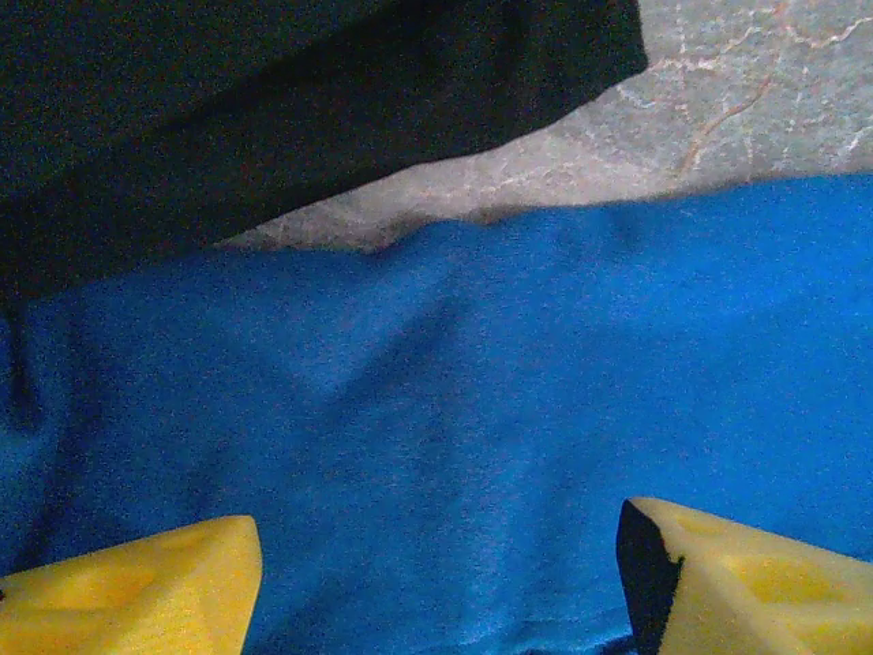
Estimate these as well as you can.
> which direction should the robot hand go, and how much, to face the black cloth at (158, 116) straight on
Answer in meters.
0.032 to the left and 0.067 up
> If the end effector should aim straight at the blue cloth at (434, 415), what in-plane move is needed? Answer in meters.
0.001 to the left and 0.004 up
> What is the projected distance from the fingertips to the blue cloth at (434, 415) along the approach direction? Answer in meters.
0.027
